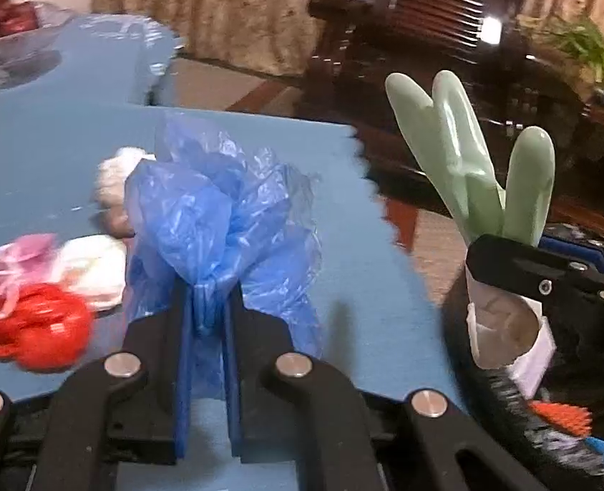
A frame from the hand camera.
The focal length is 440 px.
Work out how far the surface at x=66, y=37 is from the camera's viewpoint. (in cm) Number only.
72.6

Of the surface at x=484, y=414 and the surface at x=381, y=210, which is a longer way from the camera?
surface at x=381, y=210

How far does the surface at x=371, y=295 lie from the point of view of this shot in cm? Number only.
36.7

